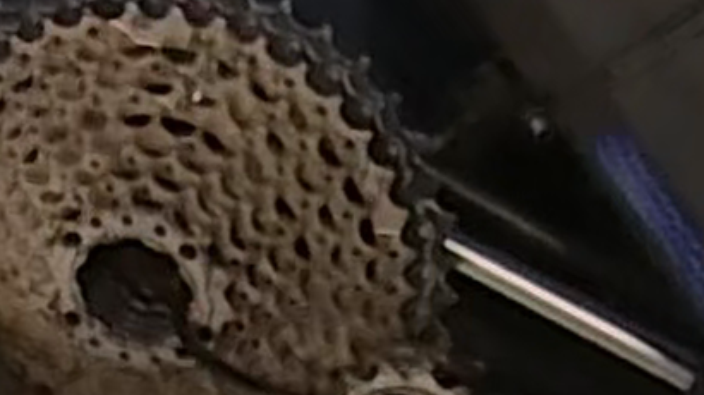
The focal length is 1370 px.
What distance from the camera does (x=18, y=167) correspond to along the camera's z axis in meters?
0.381

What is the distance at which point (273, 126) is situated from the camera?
365mm

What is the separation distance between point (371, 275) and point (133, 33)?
93 millimetres

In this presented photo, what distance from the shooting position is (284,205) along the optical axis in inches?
14.56

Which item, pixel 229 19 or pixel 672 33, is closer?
pixel 672 33

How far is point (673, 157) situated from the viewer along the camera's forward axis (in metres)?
0.272

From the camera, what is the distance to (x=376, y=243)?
14.92 inches

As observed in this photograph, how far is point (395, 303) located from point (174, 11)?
10.2cm

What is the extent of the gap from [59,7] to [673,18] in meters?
0.174

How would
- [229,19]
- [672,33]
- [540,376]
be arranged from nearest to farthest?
[672,33]
[229,19]
[540,376]

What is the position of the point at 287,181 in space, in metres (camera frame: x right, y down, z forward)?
(-0.017, -0.004, 0.369)

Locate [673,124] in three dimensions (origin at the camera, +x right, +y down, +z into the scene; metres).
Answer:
(0.060, -0.014, 0.271)

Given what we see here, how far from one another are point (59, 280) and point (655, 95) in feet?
0.599

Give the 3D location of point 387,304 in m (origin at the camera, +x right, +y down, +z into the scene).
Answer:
(0.010, 0.030, 0.387)

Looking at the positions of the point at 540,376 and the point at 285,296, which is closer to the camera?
the point at 285,296

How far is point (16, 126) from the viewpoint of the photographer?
1.250 feet

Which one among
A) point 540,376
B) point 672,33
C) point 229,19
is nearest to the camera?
point 672,33

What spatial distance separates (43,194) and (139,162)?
3.1 centimetres

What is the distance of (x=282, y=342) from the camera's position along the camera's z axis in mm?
389

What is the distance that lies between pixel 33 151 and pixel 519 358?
0.548 ft

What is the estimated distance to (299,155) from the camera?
36.8 cm

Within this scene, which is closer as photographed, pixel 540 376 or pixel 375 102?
pixel 375 102

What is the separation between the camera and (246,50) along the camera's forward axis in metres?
0.362
